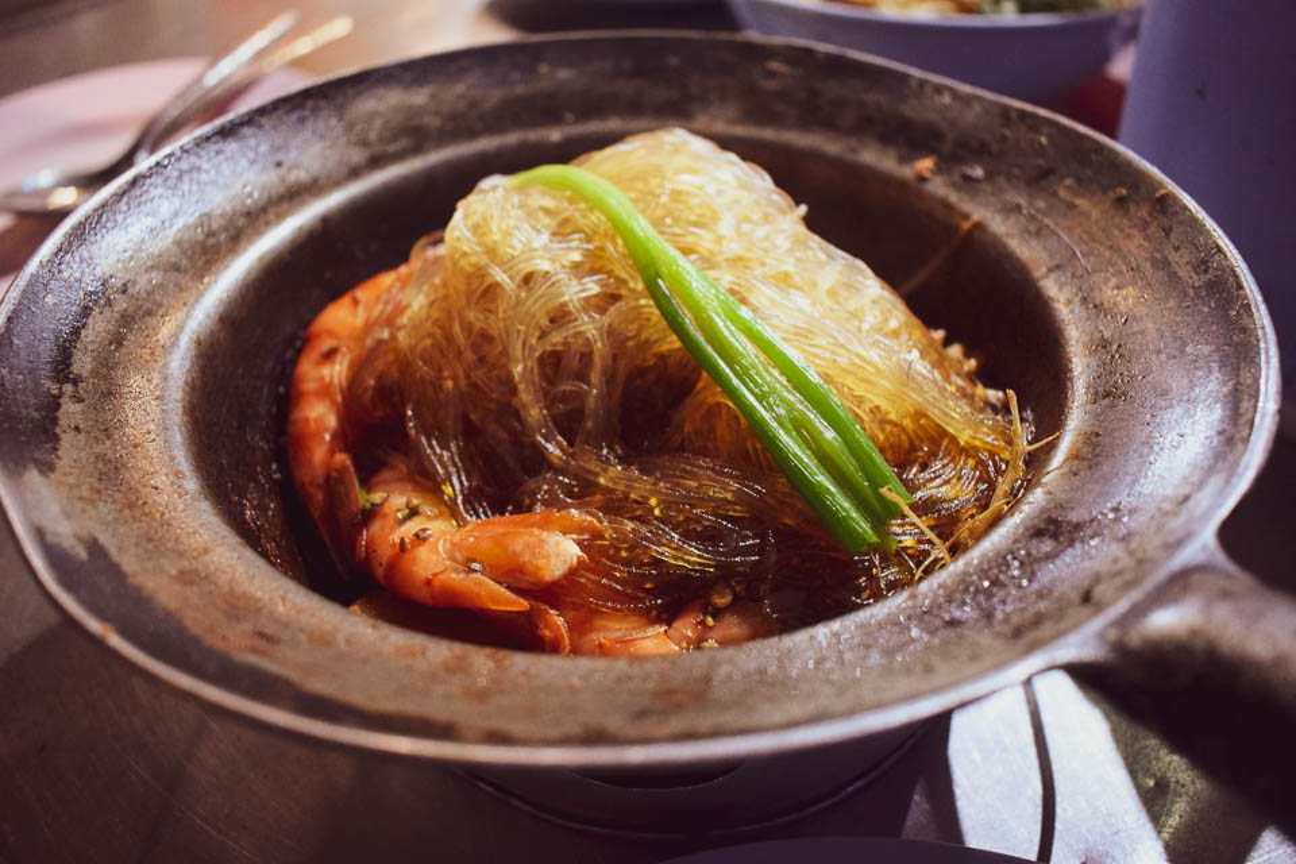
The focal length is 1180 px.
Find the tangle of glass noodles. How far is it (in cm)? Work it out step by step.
Pixel: (644, 416)
Edge pixels: (390, 297), (1017, 492)
Size in pixels = √((1017 − 390)² + (492 − 297)²) = 657 px
True size ≈ 12.1 cm
Depth = focal length × true size / size in pixels = 1180 × 12.1 / 657 = 21.7 cm
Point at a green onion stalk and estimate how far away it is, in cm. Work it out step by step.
Pixel: (755, 375)
Edge pixels: (569, 165), (893, 548)
Size in pixels = √((893 − 569)² + (548 − 165)²) = 502 px
True size ≈ 8.4 cm
Depth = focal length × true size / size in pixels = 1180 × 8.4 / 502 = 19.7 cm
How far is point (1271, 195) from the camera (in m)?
0.25
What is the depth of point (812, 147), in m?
0.26
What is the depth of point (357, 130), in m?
0.26
